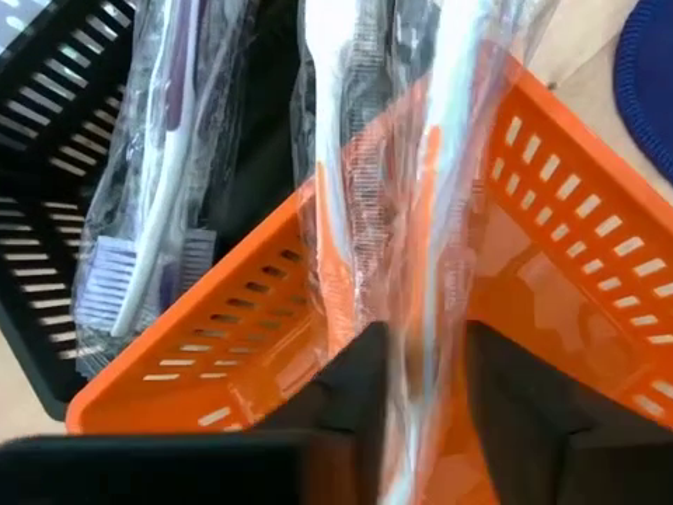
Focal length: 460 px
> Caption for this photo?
Wrapped toothbrushes above two slotted baskets
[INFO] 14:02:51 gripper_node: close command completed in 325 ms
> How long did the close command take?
The close command took 325 ms.
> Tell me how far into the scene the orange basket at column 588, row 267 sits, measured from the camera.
Roughly 131 mm.
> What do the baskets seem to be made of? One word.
Plastic
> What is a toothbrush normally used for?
Cleaning teeth
